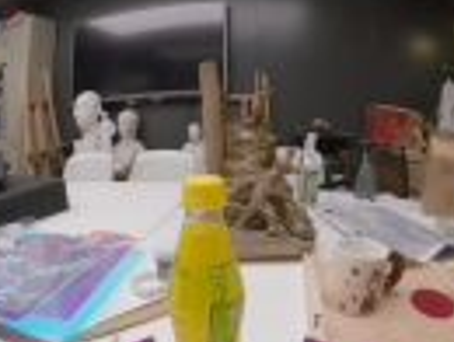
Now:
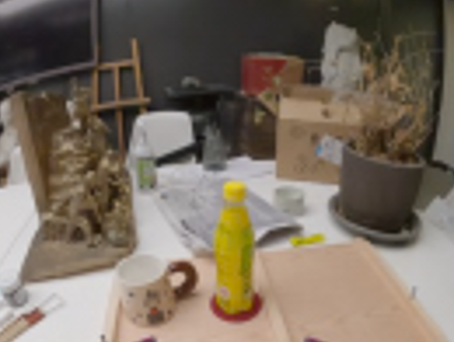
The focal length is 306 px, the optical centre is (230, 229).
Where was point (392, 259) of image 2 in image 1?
out of view
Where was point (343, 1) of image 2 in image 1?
[451, 61]
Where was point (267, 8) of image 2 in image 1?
[387, 61]
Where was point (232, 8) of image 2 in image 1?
[356, 58]
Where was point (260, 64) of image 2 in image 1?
[385, 115]
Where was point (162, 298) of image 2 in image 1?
[381, 283]
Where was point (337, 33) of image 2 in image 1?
[451, 91]
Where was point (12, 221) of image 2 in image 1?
[151, 209]
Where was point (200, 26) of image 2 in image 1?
[327, 71]
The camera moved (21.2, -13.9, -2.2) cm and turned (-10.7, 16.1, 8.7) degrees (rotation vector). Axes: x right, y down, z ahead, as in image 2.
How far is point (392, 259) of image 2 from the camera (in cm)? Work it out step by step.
In image 1: out of view, so can't triangulate
Depth by eye: about 64.0 cm
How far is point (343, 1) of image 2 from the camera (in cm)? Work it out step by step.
In image 1: (451, 61)
Lens distortion: too large to triangulate
Depth by eye: about 217.3 cm
